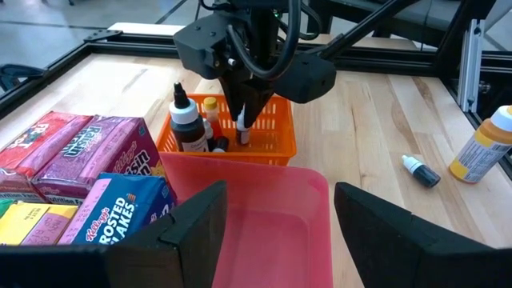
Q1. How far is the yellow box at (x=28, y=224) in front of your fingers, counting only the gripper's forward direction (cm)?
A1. 1.5 cm

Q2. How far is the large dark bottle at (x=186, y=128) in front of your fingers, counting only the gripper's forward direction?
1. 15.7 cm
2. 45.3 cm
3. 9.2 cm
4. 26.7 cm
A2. 1.

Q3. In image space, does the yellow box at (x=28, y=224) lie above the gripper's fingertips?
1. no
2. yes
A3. 1.

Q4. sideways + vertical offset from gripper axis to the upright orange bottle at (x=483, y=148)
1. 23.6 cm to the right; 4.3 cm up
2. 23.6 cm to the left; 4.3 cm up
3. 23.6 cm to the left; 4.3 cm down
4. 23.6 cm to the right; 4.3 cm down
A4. 4.

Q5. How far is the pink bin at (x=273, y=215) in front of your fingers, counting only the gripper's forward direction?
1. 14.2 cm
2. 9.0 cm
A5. 1.

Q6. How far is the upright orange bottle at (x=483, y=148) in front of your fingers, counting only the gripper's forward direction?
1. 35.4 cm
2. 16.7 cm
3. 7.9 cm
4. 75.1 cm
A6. 2.

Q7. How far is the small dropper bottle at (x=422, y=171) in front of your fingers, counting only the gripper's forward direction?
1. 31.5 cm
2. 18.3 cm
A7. 2.

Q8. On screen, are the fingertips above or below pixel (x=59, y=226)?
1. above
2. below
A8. 1.

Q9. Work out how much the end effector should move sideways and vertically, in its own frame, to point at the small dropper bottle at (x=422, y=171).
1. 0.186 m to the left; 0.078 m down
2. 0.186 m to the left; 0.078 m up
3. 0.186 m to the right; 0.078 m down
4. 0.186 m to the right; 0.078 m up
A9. 3.

